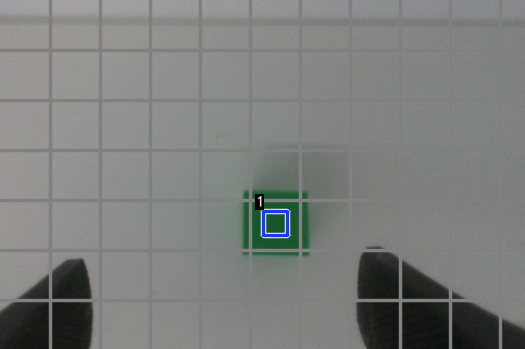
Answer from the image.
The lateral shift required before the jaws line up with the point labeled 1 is 4.3 cm right.
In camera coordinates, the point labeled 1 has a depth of 33.1 cm.
